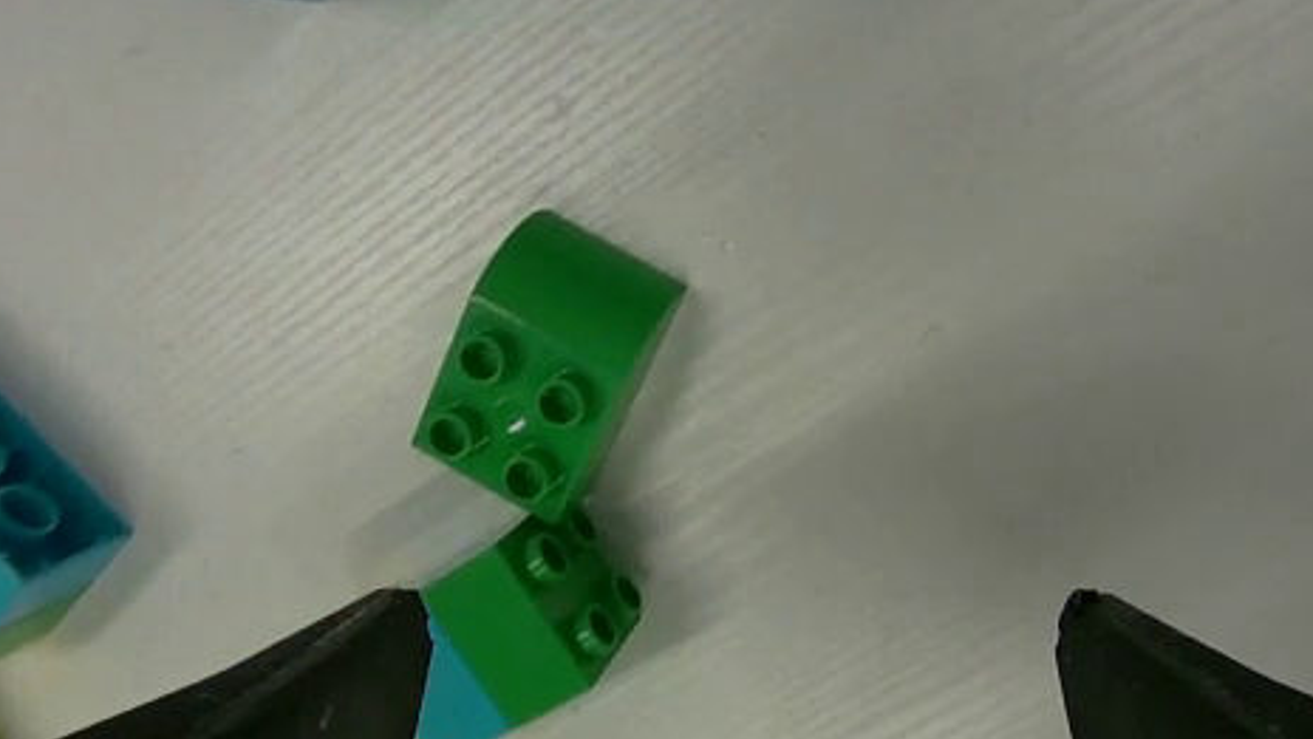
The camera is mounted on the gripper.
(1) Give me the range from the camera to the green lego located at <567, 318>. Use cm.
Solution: Roughly 19.3 cm.
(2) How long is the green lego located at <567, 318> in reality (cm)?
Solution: It comes to about 4.9 cm.
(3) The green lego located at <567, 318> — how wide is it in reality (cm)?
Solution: It measures about 3.3 cm.
